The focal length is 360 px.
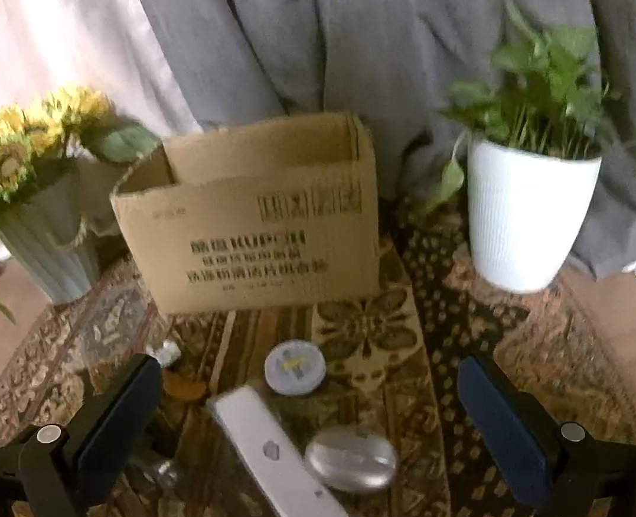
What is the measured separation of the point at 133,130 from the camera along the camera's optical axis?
39.7 cm

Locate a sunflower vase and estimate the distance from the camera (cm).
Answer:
(38,234), 32.5 cm

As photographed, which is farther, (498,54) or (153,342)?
(153,342)

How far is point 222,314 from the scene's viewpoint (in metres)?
0.360

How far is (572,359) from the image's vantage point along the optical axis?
0.256 metres

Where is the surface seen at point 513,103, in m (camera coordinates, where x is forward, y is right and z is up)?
(0.255, 0.167, 0.130)

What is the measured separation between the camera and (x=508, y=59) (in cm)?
21.7

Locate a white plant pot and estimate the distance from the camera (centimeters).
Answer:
[528, 217], 27.6 centimeters

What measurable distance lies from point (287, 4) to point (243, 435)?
412 mm

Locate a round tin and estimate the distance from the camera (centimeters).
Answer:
(294,366), 28.0 centimeters

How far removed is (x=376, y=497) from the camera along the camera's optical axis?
0.201m

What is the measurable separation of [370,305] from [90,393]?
0.951ft

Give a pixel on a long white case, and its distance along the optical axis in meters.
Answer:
(280, 465), 0.217 meters

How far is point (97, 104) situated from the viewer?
34.0cm

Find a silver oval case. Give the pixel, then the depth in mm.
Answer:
[352,459], 202 mm

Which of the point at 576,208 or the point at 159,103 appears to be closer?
the point at 576,208

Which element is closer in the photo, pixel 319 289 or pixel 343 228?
pixel 343 228

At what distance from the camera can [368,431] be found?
0.244 metres

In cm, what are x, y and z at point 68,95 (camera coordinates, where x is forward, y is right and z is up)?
(30.4, -27.7, 18.0)

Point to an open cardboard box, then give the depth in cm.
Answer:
[262,234], 30.0 cm

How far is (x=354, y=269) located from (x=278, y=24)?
27.2 cm

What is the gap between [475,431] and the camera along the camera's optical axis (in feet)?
0.747

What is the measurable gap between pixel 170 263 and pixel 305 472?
21.7 centimetres
